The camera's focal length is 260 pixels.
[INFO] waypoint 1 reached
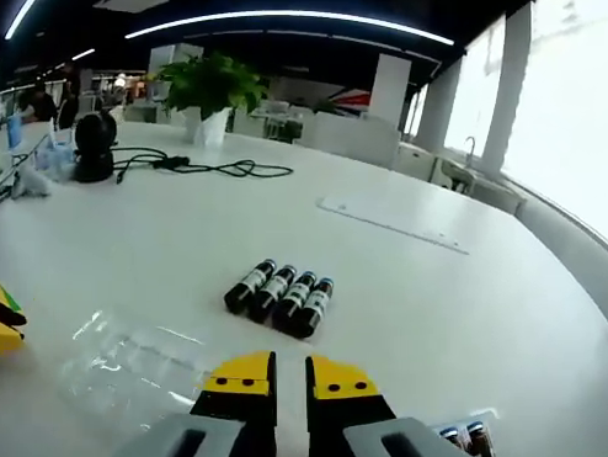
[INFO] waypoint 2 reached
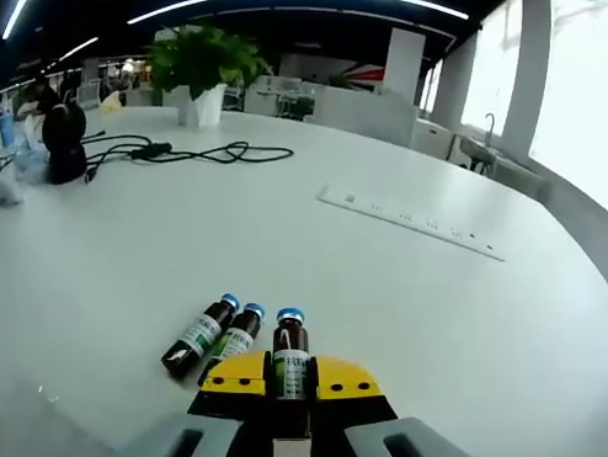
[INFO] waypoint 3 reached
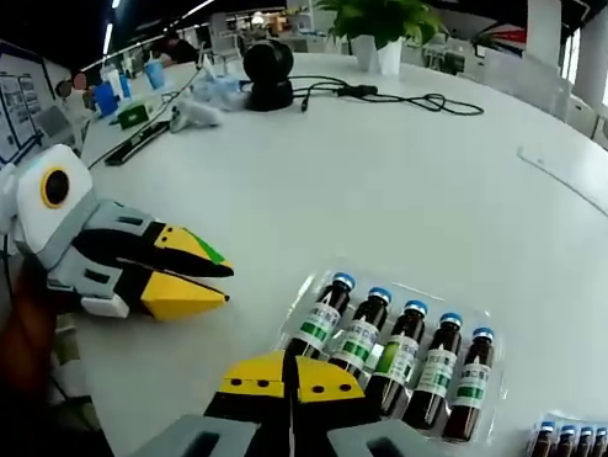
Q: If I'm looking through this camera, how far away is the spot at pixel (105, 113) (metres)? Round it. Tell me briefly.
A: Roughly 0.8 meters from the viewpoint.
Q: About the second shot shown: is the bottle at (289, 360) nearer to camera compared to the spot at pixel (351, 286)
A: Yes
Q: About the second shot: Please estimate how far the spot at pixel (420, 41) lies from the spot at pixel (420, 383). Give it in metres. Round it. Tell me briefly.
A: Around 5.9 meters, point to point.
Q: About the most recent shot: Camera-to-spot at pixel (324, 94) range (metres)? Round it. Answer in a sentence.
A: It's roughly 0.5 meters from the lens.
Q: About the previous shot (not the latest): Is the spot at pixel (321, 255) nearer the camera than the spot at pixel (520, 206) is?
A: Yes
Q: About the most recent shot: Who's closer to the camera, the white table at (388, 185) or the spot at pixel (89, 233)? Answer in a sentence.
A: The spot at pixel (89, 233) is closest.
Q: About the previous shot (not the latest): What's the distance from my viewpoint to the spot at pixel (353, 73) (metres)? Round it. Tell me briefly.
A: 5.1 meters, roughly.
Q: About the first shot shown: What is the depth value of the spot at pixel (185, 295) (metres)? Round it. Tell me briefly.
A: 0.2 meters.
